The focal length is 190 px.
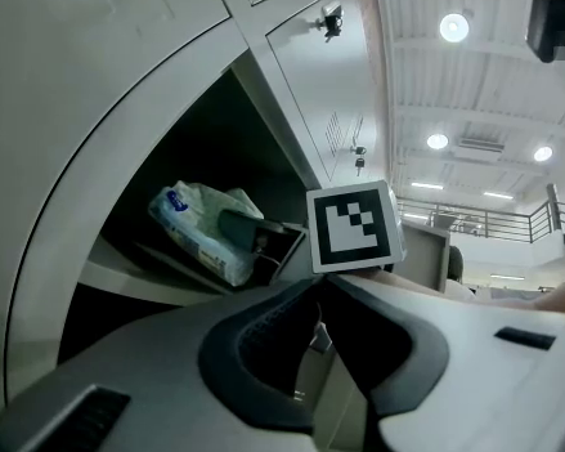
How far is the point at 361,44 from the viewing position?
0.33 metres

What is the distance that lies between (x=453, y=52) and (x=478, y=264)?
499.2cm

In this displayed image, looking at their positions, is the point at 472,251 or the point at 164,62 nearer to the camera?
the point at 164,62

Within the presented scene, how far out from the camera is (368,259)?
0.13 m

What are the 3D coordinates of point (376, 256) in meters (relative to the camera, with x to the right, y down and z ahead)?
(0.065, 0.024, 0.129)

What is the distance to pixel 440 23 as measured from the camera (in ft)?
4.28

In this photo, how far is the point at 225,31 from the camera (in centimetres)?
10.5

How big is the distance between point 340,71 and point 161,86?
1.087 feet

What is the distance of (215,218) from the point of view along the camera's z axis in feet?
0.80

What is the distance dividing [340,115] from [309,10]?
199 millimetres

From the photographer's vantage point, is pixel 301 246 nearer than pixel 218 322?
No

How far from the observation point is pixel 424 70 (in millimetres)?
2368

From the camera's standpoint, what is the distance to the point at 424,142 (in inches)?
151.05

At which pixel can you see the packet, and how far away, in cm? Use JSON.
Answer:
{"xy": [202, 227], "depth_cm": 23.0}

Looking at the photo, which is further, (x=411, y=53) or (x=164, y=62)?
(x=411, y=53)

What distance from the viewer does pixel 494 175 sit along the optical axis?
323.3cm

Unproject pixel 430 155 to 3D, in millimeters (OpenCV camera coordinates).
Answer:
(3931, -1773, 4013)

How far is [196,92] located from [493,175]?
21.552 feet
